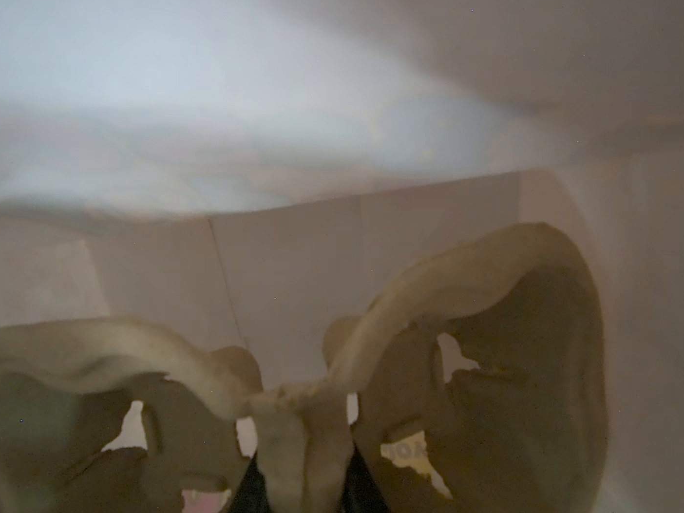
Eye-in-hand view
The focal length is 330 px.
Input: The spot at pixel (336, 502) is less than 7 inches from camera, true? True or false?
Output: True
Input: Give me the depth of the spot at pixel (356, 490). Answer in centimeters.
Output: 7.2 centimeters or so.
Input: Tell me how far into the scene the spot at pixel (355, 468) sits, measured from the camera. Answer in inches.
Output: Maybe 3.0 inches.
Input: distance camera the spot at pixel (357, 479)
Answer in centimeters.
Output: Approximately 7.5 centimeters.
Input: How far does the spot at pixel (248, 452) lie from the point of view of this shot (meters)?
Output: The depth is 0.098 meters.
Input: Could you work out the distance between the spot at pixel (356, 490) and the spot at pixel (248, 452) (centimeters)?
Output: About 4.2 centimeters, straight-line.
